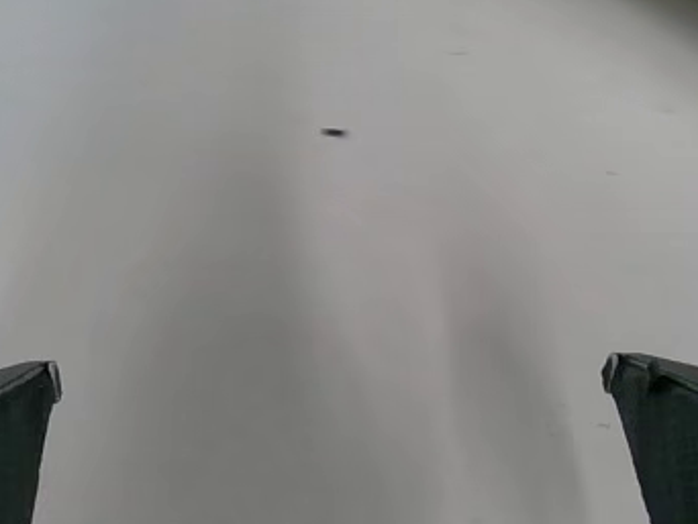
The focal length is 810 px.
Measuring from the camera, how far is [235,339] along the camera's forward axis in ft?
0.500

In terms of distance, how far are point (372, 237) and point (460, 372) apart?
3.7 cm

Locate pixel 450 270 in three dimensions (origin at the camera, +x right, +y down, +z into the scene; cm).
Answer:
(2.0, 0.2, 16.7)

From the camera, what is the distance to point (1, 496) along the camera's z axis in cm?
8.0

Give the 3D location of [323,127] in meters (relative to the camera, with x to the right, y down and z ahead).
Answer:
(-0.006, -0.030, 0.188)

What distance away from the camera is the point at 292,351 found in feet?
0.496

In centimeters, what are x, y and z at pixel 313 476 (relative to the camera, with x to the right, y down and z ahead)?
(-0.6, 3.7, 13.4)

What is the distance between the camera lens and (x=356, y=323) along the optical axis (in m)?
0.157

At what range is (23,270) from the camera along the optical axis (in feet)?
0.506

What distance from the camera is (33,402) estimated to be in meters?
0.092

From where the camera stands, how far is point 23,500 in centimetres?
8.6

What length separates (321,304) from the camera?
159mm

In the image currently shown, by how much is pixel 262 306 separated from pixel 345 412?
29 millimetres

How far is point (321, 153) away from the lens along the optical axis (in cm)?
18.3
